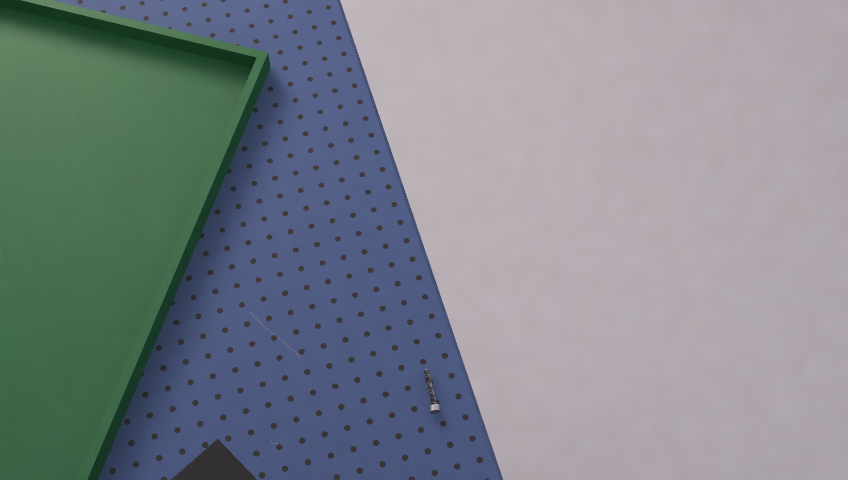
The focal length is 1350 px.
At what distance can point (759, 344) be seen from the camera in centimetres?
152.2

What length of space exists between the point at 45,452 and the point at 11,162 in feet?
0.554

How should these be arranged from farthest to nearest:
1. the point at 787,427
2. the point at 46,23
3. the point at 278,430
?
the point at 787,427 → the point at 46,23 → the point at 278,430

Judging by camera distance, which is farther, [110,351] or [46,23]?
[46,23]

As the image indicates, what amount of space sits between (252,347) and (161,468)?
7.5cm

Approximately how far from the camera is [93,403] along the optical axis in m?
0.667

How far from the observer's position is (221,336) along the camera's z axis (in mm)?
687

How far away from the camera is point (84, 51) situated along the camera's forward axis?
76.7 cm

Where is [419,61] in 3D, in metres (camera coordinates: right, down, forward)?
(-0.006, -0.225, 1.705)

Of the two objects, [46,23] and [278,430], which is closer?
[278,430]

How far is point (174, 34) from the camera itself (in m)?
0.758

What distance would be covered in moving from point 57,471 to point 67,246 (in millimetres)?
123

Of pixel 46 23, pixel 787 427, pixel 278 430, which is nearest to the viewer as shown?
pixel 278 430

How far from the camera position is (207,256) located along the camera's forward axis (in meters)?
0.709

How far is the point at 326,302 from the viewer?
0.696 m

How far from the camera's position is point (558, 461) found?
1458 mm

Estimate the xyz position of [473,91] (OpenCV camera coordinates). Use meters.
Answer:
(0.062, -0.185, 1.684)

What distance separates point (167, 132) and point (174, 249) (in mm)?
73

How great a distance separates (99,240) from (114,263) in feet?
0.054

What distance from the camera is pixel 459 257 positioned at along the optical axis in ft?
5.165

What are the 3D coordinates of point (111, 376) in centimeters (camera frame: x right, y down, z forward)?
(-15.5, 6.8, 67.4)

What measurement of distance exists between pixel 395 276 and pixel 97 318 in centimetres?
15.3
